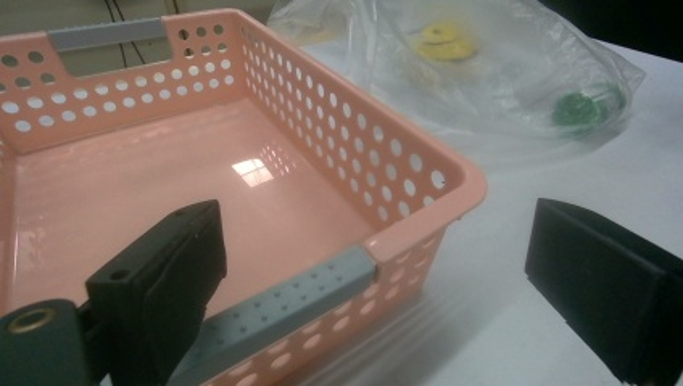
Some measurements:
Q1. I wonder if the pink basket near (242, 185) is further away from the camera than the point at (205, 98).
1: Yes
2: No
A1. 2

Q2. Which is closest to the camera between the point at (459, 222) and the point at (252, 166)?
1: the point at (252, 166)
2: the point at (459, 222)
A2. 2

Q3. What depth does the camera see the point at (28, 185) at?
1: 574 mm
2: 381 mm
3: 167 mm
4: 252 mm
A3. 4

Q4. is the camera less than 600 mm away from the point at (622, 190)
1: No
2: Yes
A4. 2

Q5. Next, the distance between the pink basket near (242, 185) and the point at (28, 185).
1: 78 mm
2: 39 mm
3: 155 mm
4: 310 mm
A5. 3

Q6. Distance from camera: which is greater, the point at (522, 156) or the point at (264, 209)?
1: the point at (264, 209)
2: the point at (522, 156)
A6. 2

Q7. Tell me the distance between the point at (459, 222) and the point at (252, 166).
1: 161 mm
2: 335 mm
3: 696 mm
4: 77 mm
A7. 1

